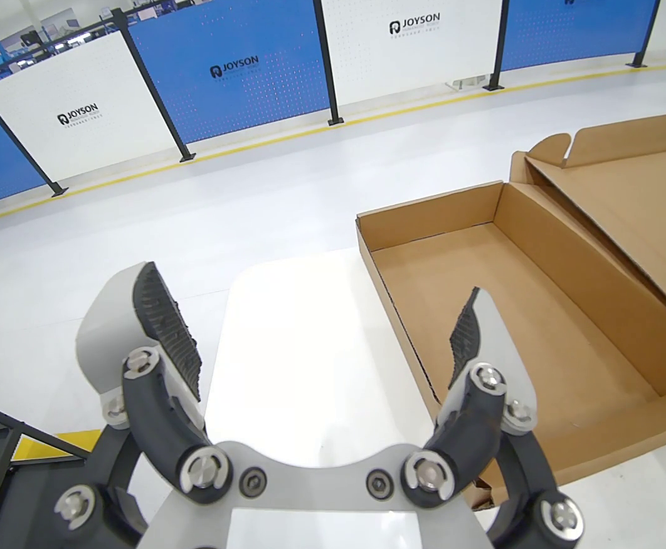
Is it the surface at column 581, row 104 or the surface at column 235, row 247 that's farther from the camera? the surface at column 581, row 104
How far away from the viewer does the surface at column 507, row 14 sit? 7.2 feet
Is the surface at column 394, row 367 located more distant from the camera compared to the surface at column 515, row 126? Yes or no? no
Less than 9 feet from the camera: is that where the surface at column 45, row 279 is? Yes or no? yes
